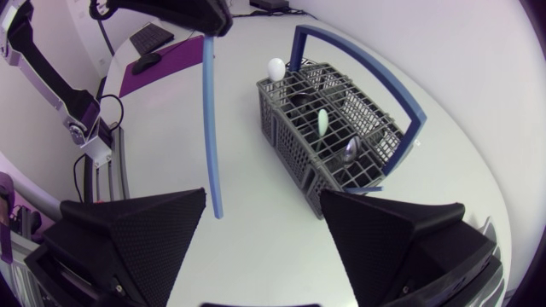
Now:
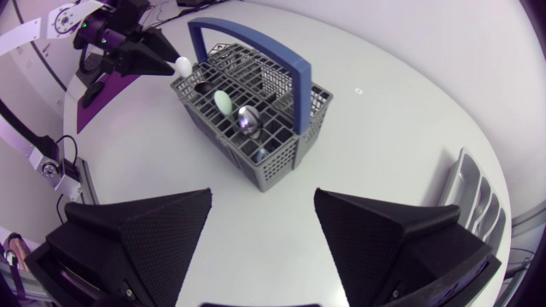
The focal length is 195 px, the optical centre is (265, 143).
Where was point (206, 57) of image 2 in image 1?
[299, 67]
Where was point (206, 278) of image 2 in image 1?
[233, 292]
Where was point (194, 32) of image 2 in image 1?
[299, 38]
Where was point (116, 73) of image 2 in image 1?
[179, 51]
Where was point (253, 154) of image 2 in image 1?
[345, 185]
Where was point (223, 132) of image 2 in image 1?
[317, 153]
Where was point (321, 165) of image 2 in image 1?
hidden
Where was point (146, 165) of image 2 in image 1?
[195, 156]
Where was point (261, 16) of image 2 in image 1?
hidden
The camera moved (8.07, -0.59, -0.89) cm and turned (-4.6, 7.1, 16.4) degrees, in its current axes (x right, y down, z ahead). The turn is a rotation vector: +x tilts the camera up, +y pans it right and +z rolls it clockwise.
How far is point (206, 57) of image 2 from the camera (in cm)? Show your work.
Same point in image 1: (299, 67)
Lens distortion: too large to triangulate
Depth by eye ~ 30.1 cm
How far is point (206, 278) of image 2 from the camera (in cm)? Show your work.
Same point in image 1: (233, 292)
Lens distortion: too large to triangulate
Depth by eye ~ 24.4 cm
